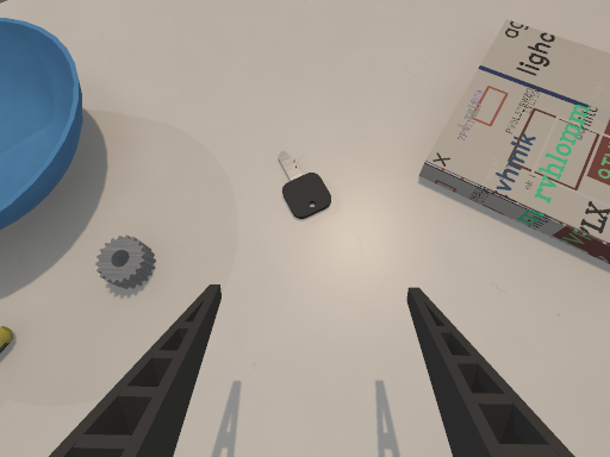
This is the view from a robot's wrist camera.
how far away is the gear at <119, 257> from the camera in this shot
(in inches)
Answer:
It's about 8.5 inches away.
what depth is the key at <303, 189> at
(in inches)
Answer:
It's about 9.0 inches away.
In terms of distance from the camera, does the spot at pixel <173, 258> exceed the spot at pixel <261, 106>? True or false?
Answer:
False
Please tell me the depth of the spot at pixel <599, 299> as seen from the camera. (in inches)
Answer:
It's about 7.7 inches away.
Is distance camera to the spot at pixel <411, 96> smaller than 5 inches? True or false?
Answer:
False
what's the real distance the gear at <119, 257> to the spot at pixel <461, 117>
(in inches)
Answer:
approx 8.6 inches
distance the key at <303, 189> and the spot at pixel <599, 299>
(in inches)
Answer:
6.7 inches
